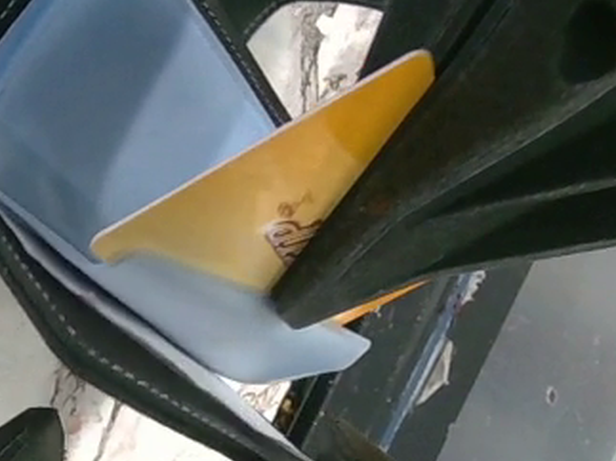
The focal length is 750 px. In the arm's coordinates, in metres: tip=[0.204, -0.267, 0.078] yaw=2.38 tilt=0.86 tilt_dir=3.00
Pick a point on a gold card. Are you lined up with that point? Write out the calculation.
Gold card: at (237, 221)
Going straight down, the gripper lands at: (17, 344)
Gap right in the picture ≈ -0.003 m
Gap up in the picture ≈ 0.048 m
Picture right, in the arm's axes = (cos(yaw), sin(yaw)) = (cos(2.38), sin(2.38)) = (-0.724, 0.690)
Picture up, in the arm's axes = (-sin(yaw), cos(yaw)) = (-0.690, -0.724)
Move = gap right * picture right + gap up * picture up = -0.003 * (-0.724, 0.690) + 0.048 * (-0.690, -0.724) = (-0.031, -0.037) m
New position = tip + move = (0.204, -0.267) + (-0.031, -0.037) = (0.173, -0.304) m
Length of the move = sqrt((-0.031)^2 + (-0.037)^2) = 0.048 m
Lined up (within 0.02 m)? 0.048 >= 0.02, so no
